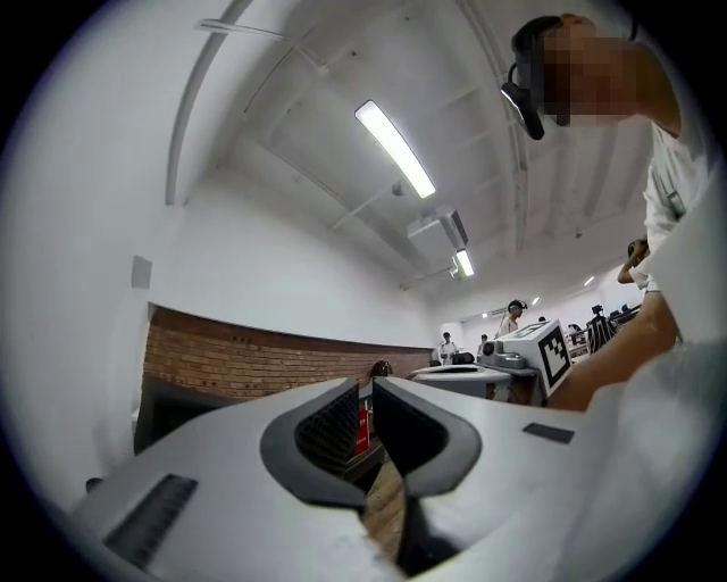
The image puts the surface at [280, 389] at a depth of 1.52 m.
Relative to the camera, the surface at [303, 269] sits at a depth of 2.10 m.
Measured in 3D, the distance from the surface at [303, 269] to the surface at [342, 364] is 1.39 m.
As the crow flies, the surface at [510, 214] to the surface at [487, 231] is 0.68 m.
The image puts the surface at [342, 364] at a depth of 2.27 m.
